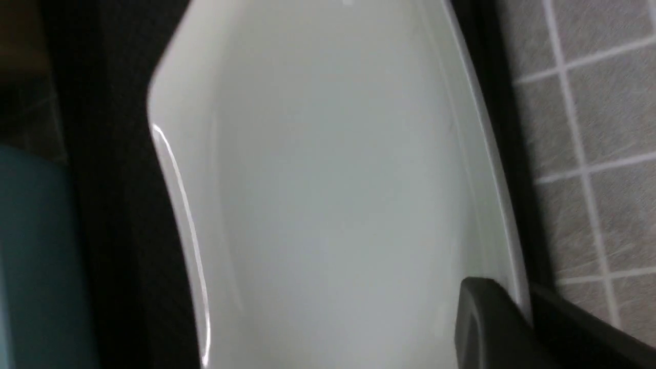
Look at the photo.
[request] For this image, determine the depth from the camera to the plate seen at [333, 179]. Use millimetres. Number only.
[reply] 201
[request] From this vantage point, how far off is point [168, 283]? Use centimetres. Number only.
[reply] 31.3
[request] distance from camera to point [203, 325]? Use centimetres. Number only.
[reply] 29.1
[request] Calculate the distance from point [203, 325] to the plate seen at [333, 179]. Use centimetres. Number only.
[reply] 15.0
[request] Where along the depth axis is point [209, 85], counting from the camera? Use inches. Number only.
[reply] 10.0
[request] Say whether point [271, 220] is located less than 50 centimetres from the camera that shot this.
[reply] Yep
